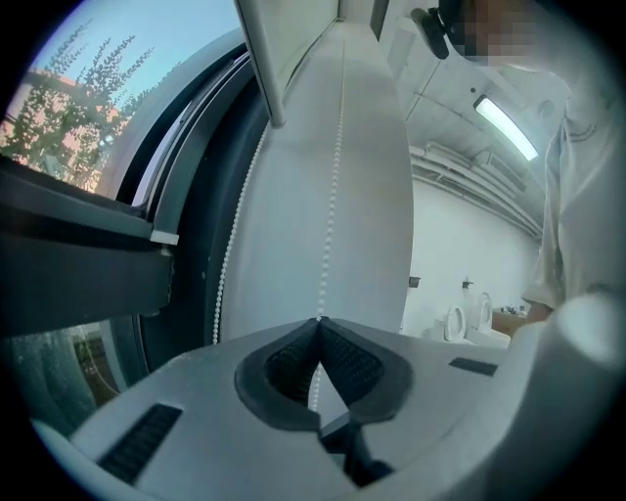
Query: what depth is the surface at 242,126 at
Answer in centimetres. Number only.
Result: 15.0
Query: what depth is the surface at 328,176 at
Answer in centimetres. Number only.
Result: 17.6
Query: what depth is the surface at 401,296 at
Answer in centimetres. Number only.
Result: 15.8
